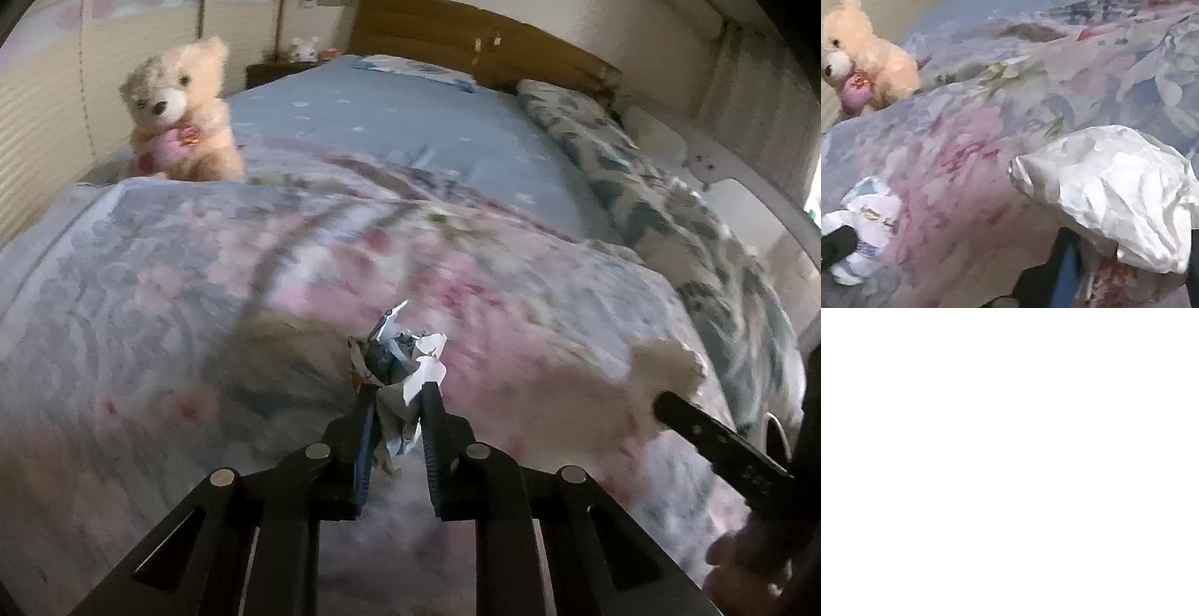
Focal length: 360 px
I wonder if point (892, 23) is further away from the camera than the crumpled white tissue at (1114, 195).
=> yes
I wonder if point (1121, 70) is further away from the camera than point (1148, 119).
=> yes
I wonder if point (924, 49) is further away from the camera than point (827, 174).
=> yes
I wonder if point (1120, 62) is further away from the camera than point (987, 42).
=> no
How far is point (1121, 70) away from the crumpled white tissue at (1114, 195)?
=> 0.142 m
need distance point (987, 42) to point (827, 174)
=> 0.308 m
